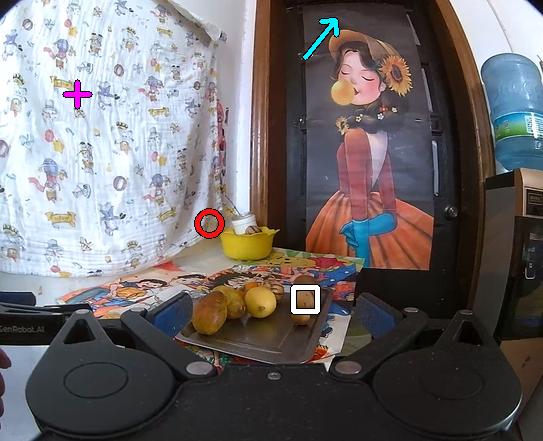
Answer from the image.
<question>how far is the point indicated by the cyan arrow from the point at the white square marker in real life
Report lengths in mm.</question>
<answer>1420 mm</answer>
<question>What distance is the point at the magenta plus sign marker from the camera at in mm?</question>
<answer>360 mm</answer>
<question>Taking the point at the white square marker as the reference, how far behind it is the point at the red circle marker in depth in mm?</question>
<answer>407 mm</answer>
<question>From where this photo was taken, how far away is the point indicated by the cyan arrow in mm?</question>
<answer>986 mm</answer>
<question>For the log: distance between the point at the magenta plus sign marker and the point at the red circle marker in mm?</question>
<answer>591 mm</answer>
